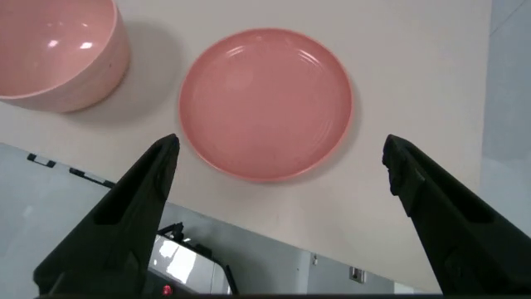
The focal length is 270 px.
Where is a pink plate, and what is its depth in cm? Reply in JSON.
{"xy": [265, 101], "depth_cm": 29.1}
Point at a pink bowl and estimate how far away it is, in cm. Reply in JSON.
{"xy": [54, 50], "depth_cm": 31.3}
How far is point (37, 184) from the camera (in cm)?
114.0
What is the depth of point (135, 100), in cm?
30.1
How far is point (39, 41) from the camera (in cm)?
29.9
